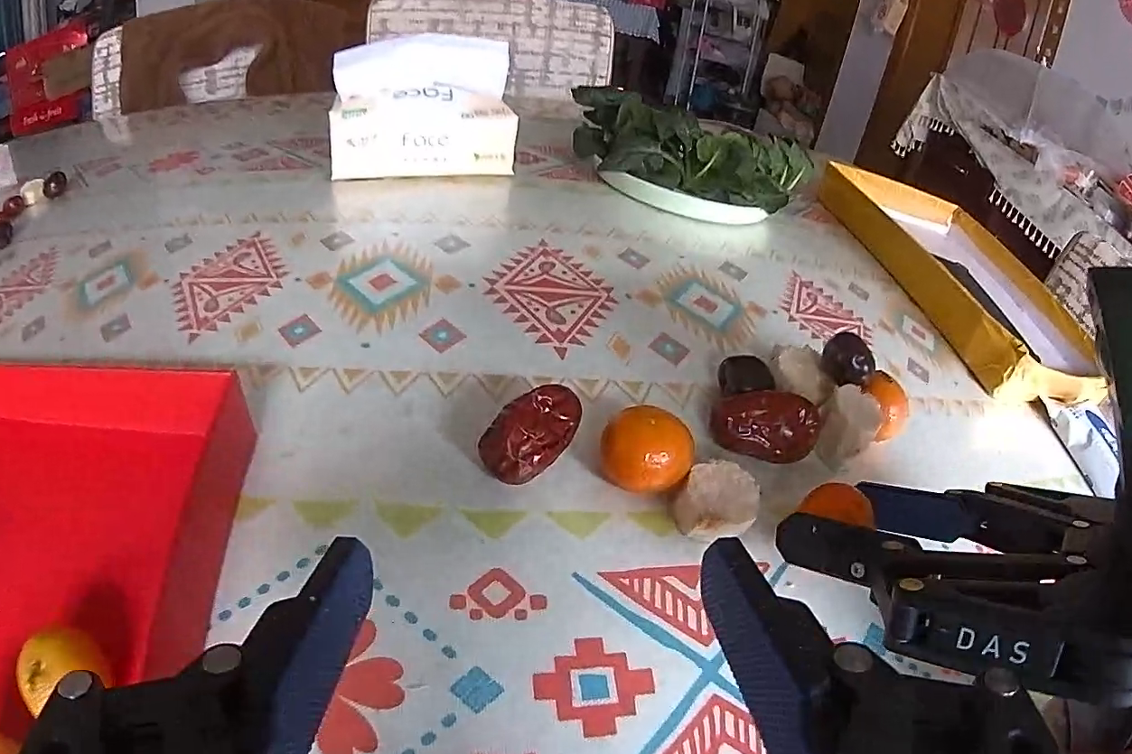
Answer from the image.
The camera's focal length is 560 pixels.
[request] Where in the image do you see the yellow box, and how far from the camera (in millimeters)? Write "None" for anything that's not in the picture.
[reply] (938, 277), 341 mm
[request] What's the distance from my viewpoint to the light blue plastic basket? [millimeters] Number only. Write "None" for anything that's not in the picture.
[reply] None
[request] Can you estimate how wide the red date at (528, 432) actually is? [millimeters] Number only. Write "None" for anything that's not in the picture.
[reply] 26
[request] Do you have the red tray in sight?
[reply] Yes
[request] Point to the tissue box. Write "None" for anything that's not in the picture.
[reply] (423, 128)
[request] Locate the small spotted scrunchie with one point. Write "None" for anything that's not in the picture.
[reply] None
